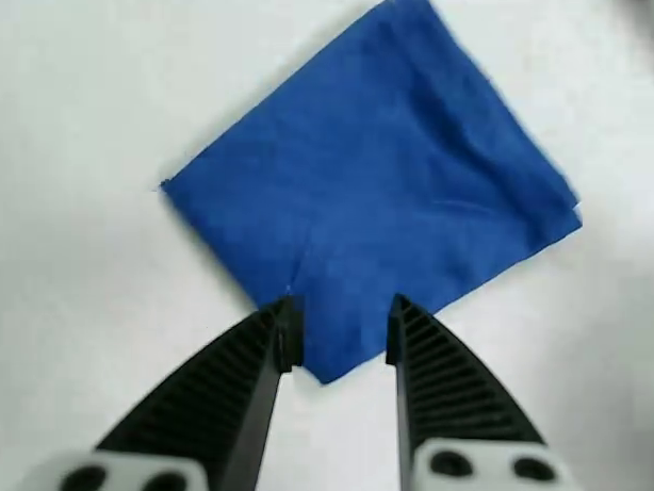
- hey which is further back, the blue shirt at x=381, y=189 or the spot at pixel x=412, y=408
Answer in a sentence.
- In this photo, of the blue shirt at x=381, y=189 and the spot at pixel x=412, y=408, the more distant one is the blue shirt at x=381, y=189.
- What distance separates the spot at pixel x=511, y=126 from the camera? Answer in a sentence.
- The camera is separated from the spot at pixel x=511, y=126 by 0.250 m.
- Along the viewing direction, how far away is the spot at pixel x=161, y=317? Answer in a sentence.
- Looking through the camera, the spot at pixel x=161, y=317 is about 0.281 m away.
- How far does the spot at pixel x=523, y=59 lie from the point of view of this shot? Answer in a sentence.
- The camera is separated from the spot at pixel x=523, y=59 by 0.260 m.
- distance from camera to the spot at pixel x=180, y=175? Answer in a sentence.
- From the viewpoint of this photo, the spot at pixel x=180, y=175 is 0.266 m away.
